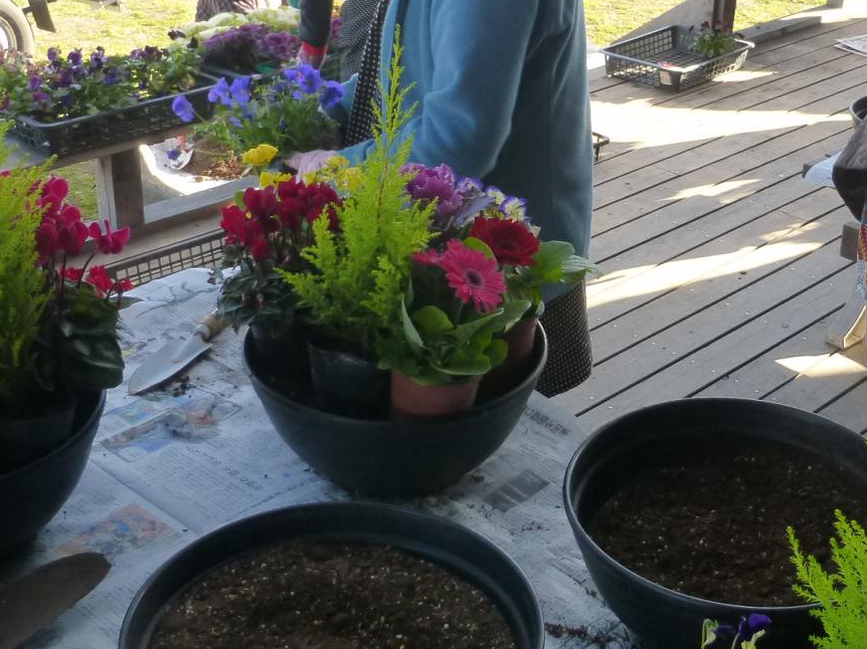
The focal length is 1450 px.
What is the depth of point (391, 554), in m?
1.31
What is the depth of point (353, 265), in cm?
139.9
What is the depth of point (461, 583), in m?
1.28
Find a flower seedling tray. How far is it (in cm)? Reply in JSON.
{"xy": [108, 126], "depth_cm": 322.3}
